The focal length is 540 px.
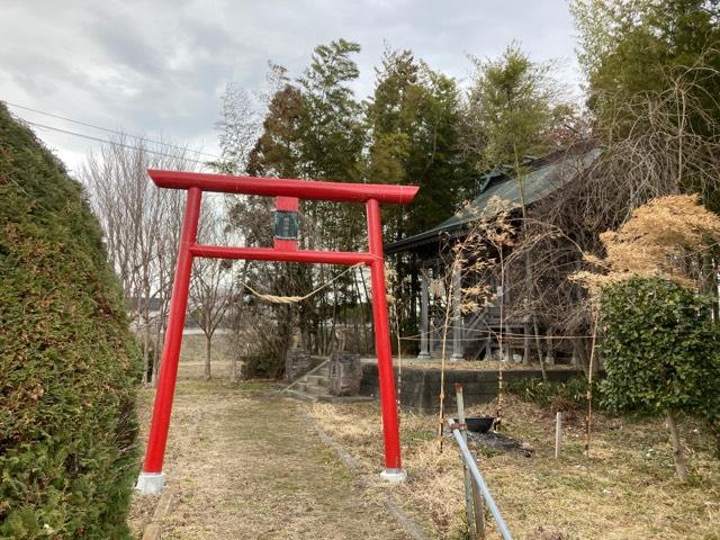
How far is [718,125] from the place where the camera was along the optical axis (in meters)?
5.81

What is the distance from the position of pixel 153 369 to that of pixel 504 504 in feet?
31.4

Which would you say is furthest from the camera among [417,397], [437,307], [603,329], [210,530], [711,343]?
[437,307]

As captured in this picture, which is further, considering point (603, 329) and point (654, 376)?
point (603, 329)

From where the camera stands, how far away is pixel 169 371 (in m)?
4.67

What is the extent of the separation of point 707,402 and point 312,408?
6199 mm

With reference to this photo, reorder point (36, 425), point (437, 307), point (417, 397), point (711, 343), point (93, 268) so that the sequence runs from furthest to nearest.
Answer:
1. point (437, 307)
2. point (417, 397)
3. point (711, 343)
4. point (93, 268)
5. point (36, 425)

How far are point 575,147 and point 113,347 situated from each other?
689 cm

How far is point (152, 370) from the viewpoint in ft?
42.0

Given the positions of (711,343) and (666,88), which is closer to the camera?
(711,343)

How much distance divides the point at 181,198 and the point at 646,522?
35.9 feet

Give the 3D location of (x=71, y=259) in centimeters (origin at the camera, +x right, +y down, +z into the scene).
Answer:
(-86, -3, 162)

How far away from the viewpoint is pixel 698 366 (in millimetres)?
4164

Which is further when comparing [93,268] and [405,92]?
[405,92]

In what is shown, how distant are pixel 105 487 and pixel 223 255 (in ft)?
12.0

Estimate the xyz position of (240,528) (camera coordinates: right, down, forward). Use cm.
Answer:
(-78, 169, 354)

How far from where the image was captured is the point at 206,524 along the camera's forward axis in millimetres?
3596

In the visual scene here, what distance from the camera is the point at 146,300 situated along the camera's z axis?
11.8 meters

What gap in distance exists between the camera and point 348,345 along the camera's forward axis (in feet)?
46.0

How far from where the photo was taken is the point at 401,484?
4.55 meters

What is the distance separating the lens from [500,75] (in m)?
8.17

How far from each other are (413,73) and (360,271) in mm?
6253

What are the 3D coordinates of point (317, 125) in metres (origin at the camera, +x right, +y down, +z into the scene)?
(-0.98, -3.36, 12.59)
